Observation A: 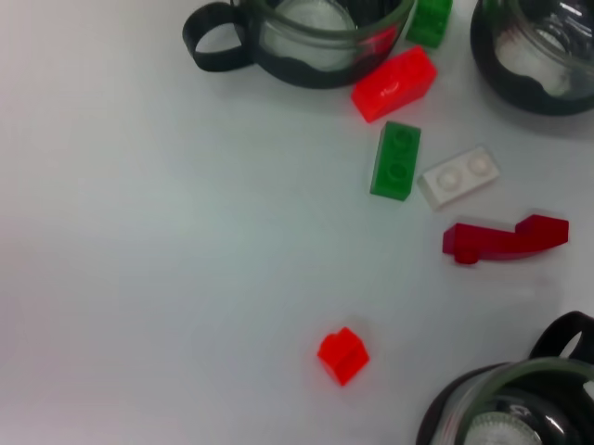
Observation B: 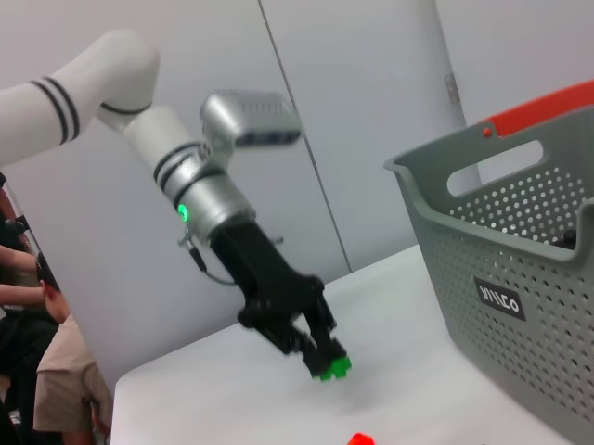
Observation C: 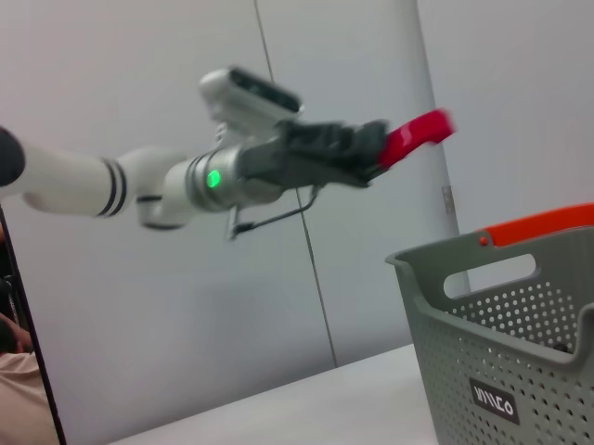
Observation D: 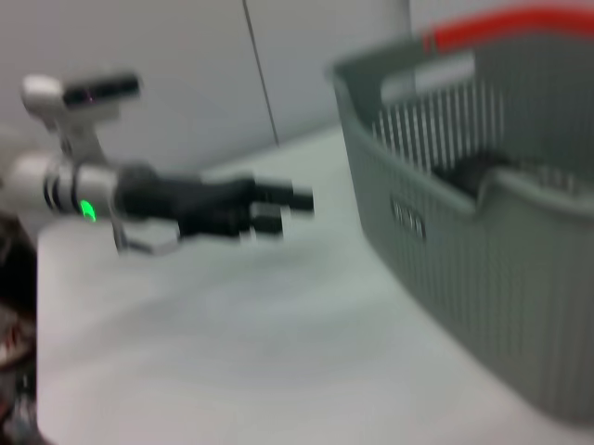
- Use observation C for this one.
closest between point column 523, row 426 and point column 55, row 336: point column 523, row 426
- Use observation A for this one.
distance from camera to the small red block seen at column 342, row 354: 21.8 centimetres
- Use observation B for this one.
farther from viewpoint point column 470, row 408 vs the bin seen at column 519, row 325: point column 470, row 408
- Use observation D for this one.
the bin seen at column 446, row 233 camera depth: 40.1 centimetres
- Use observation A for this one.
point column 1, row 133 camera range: 23.8 centimetres
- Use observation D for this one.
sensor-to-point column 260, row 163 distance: 86.3 centimetres
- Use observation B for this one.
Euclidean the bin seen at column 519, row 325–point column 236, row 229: 24.9 centimetres
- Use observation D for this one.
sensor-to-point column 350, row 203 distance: 70.4 centimetres
